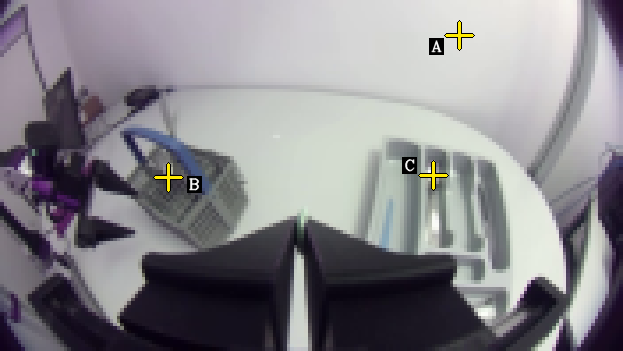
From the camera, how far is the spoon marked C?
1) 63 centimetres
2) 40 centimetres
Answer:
2
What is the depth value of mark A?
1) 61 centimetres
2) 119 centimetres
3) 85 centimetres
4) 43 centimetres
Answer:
4
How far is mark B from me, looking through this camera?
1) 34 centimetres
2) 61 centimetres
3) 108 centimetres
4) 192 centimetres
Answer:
1
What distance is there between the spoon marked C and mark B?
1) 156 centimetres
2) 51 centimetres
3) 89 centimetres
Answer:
2
